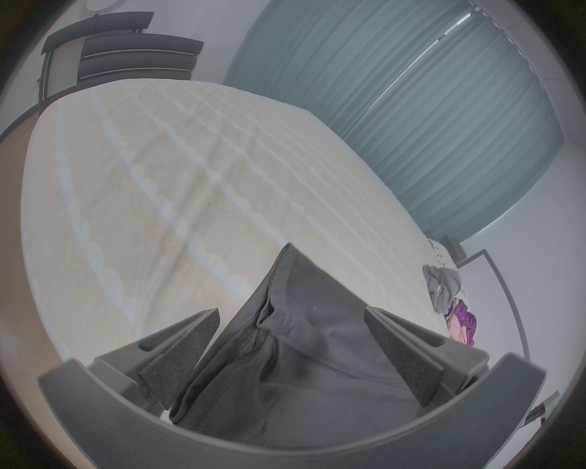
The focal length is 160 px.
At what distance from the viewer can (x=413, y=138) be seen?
1.031 meters

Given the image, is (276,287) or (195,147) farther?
(195,147)

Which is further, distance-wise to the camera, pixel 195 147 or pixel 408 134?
pixel 408 134

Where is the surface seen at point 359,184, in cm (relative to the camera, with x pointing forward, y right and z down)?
(54.2, 25.0, -18.4)

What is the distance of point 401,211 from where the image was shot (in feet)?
2.870

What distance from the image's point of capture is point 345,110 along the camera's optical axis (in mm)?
1149

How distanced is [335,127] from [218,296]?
1.627 meters

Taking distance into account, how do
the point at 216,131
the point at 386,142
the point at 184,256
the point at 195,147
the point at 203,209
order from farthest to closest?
the point at 386,142 > the point at 216,131 > the point at 195,147 > the point at 203,209 > the point at 184,256

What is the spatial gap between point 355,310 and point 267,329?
0.432 feet

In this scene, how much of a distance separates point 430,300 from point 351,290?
483mm

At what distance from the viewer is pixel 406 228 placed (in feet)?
2.310

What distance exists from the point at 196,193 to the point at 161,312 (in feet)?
0.402

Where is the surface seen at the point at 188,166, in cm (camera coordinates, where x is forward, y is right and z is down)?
(16.5, -12.8, -8.5)

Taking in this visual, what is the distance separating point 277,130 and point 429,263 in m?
0.948

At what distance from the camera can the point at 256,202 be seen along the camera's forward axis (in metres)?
0.201

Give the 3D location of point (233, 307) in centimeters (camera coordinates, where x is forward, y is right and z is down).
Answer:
(12.2, -5.0, 6.2)

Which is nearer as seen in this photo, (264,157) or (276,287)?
(276,287)

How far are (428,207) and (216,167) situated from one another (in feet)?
6.006

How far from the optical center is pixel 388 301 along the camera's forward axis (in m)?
0.257

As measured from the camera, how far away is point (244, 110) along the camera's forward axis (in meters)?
0.352

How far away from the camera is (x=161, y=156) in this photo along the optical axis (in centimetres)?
14.7

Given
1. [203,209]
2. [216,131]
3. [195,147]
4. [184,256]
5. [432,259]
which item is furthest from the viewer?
[432,259]

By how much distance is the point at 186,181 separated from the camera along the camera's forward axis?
15.4 cm
